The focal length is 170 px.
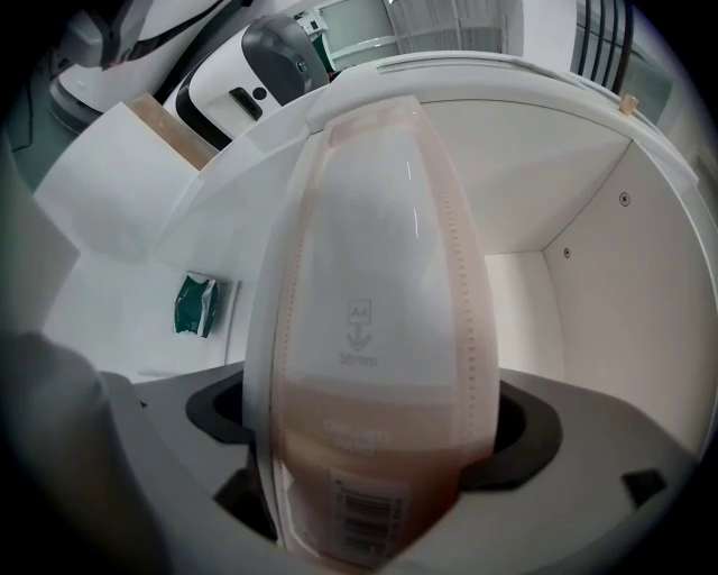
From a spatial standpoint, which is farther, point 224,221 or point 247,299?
point 247,299

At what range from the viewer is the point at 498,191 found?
4.91 inches

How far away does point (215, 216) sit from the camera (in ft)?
0.557

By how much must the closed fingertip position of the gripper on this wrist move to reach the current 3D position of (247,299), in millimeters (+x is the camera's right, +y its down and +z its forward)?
(-304, -14, 307)

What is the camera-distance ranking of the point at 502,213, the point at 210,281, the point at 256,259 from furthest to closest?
the point at 210,281
the point at 256,259
the point at 502,213

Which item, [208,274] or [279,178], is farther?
[208,274]

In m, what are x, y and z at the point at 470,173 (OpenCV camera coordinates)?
(0.093, -0.095, 0.114)

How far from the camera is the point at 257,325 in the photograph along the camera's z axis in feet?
0.231

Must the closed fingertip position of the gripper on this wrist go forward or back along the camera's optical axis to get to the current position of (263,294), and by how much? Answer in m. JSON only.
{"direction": "back", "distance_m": 0.031}

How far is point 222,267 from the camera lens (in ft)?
1.074

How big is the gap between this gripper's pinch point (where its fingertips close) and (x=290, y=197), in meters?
0.116

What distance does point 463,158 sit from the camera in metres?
0.103

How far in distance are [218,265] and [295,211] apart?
0.360m

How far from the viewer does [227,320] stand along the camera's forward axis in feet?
1.314

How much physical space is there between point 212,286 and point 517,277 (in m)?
0.641

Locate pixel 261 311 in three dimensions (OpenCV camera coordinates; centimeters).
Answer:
(-4.6, 1.2, 7.3)

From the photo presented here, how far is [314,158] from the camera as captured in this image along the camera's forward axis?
0.105 meters

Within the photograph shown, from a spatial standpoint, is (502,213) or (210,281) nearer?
(502,213)

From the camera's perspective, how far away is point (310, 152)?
10.7 cm

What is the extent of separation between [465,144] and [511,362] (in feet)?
0.865

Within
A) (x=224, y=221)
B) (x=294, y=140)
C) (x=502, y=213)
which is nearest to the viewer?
(x=294, y=140)

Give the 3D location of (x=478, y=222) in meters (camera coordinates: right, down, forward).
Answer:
(0.139, -0.074, 0.171)

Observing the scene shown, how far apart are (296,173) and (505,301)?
297 mm

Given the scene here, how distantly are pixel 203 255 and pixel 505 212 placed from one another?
19.72 inches

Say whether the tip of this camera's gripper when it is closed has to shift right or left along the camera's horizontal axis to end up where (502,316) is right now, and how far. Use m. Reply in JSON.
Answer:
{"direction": "right", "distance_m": 0.211}

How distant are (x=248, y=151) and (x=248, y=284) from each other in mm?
411

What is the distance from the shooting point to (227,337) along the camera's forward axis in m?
0.385
